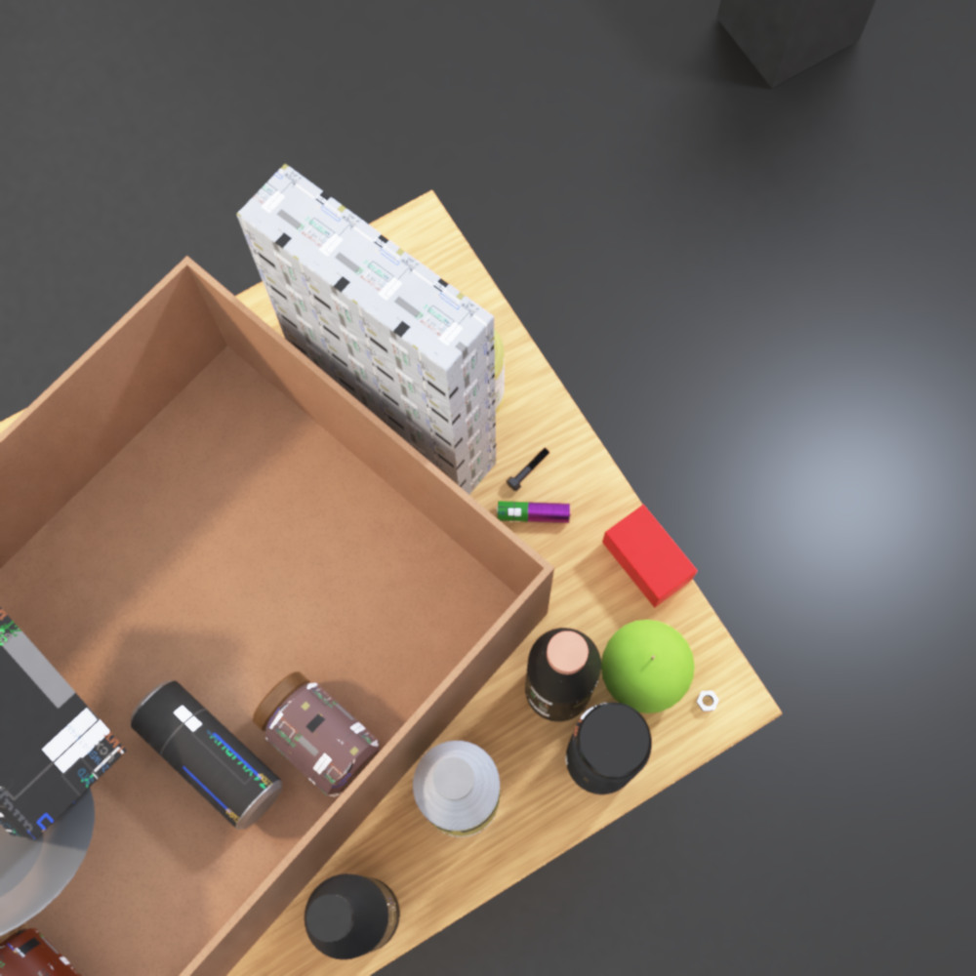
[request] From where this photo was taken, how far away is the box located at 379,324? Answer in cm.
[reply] Approx. 91.5 centimeters.
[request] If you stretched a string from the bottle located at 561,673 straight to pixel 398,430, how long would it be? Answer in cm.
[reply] Approx. 26.7 centimeters.
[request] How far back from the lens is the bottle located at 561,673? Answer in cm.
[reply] Approx. 99.5 centimeters.
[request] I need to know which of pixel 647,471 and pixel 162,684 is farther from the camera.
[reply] Pixel 647,471.
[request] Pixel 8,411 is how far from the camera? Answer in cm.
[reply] Approx. 206.5 centimeters.
